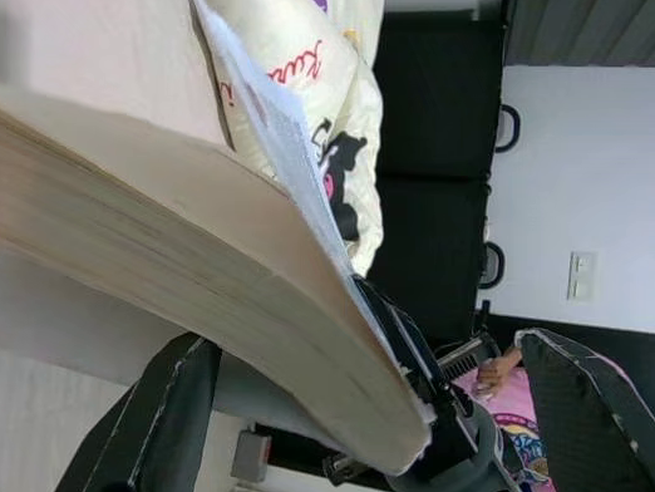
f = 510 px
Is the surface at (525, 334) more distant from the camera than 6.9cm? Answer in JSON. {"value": true}
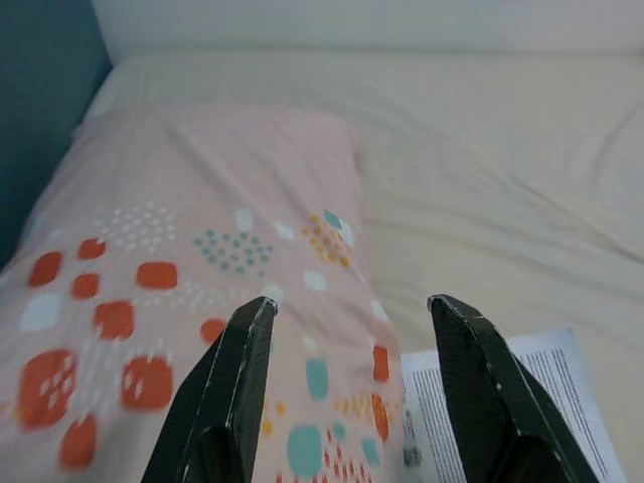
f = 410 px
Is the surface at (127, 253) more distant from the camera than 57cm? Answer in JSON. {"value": false}
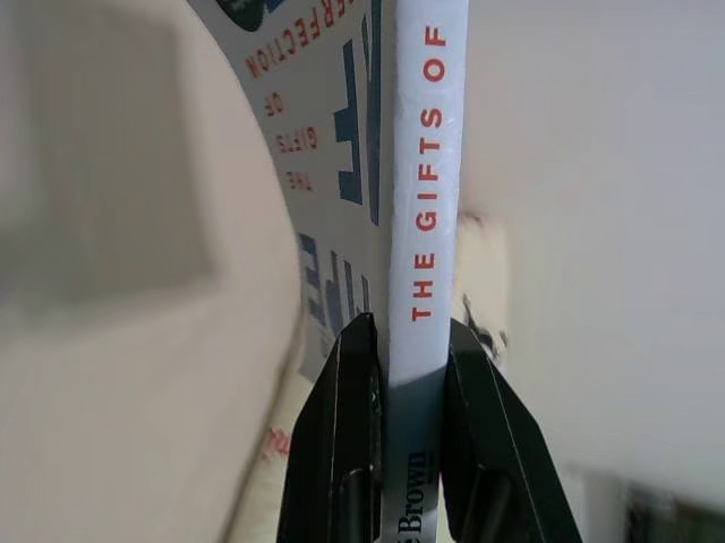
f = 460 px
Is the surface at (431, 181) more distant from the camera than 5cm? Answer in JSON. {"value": true}
